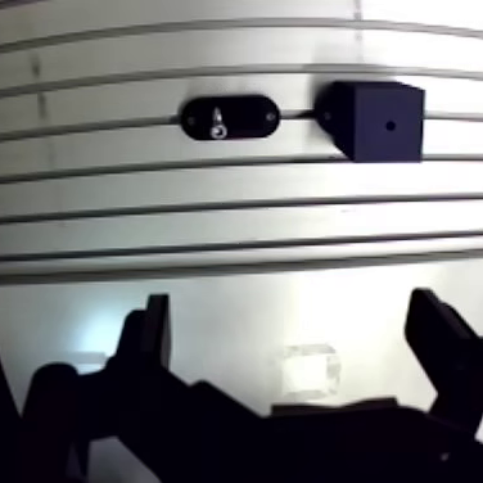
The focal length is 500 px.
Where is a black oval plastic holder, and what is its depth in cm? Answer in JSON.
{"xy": [230, 118], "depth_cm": 49.4}
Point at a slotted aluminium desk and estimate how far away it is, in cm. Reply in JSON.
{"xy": [176, 244], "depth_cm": 57.3}
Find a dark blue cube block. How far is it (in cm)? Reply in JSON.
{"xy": [377, 118], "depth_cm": 44.1}
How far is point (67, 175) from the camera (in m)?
0.541
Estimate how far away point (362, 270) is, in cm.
57.5
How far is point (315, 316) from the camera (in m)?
0.601
